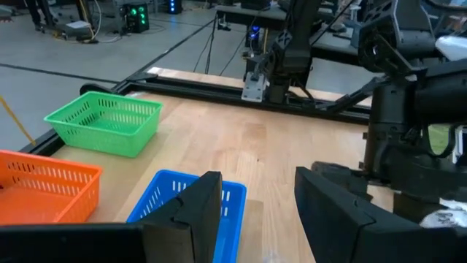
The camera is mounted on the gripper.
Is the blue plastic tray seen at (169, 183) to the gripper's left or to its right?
From what I can see, left.

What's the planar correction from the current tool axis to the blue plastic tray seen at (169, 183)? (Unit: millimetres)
Move the gripper 93 millimetres to the left and 103 millimetres down.

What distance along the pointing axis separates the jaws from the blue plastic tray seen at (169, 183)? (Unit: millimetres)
Approximately 160 millimetres.

